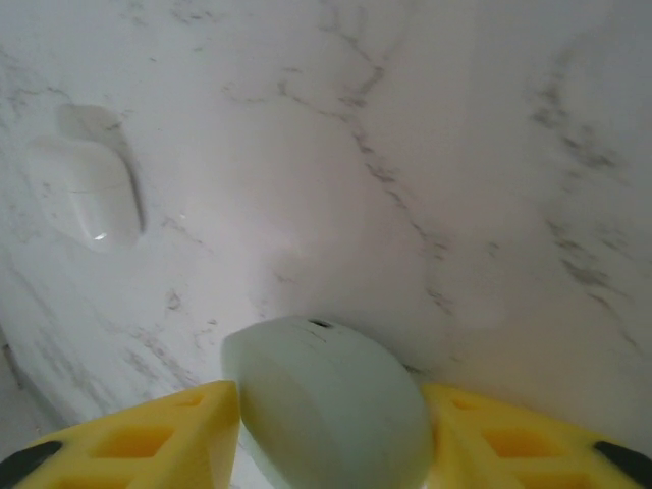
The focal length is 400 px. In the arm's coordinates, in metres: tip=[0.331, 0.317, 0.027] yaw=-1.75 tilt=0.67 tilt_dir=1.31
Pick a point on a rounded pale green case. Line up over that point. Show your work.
Rounded pale green case: pixel (321, 367)
Going straight down, the gripper lands at: (327, 400)
Offset right in the image ≈ 0.003 m
Offset up in the image ≈ 0.015 m
Image right, in the arm's axes = (cos(yaw), sin(yaw)) = (cos(-1.75), sin(-1.75)) = (-0.178, -0.984)
Image up, in the arm's axes = (-sin(yaw), cos(yaw)) = (0.984, -0.178)
Move = offset right × image right + offset up × image up = 0.003 × (-0.178, -0.984) + 0.015 × (0.984, -0.178) = (0.014, -0.006) m
Goal = tip + move = (0.331, 0.317) + (0.014, -0.006) = (0.345, 0.311) m
Distance to move = √(0.014² + (-0.006)²) = 0.015 m
Lined up already (within 0.02 m)? 0.015 < 0.02, so yes
